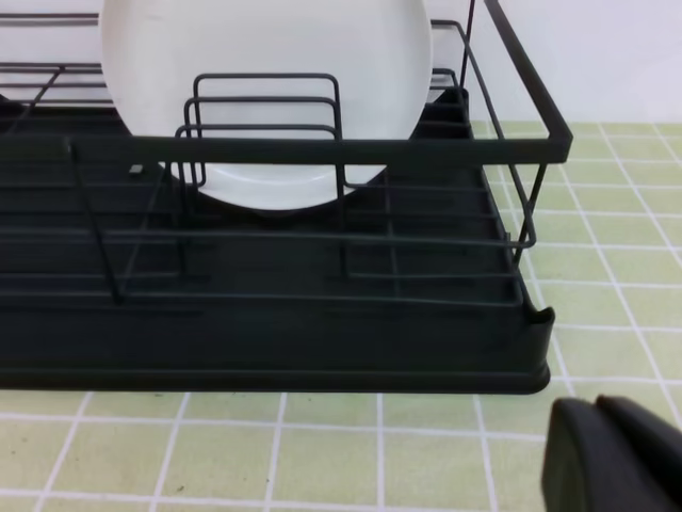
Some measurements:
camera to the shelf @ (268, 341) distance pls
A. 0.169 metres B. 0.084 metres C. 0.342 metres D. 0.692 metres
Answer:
C
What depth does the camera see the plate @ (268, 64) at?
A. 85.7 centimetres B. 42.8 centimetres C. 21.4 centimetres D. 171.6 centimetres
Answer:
B
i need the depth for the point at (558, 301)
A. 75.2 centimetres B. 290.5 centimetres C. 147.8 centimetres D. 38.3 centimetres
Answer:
D
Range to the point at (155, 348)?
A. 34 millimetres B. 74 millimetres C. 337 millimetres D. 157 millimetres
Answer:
C
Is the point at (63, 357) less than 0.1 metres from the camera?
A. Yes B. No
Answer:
B
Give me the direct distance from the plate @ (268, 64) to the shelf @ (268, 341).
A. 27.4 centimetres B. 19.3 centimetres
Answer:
B
